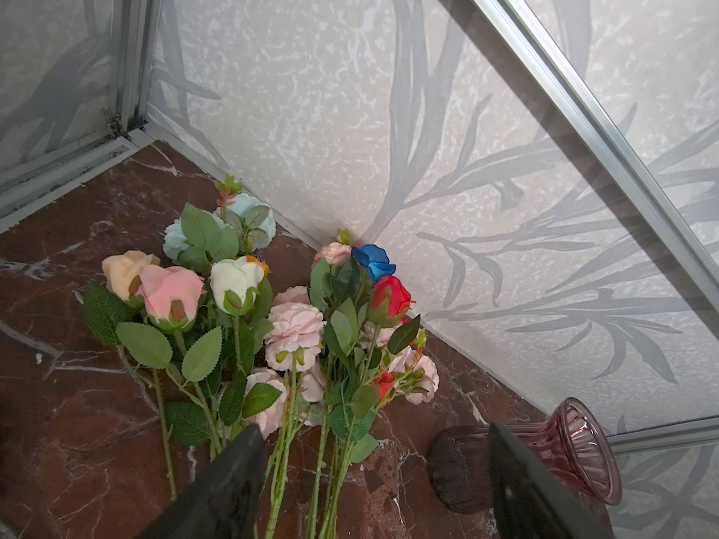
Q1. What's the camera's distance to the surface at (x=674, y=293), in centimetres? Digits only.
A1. 46.3

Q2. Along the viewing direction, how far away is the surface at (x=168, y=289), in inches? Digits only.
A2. 11.7

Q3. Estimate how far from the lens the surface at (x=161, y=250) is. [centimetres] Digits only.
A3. 38.1

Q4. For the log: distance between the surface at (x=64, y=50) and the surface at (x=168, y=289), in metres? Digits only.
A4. 0.291

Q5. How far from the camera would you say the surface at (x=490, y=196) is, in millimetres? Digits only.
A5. 437

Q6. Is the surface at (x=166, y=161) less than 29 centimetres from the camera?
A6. no

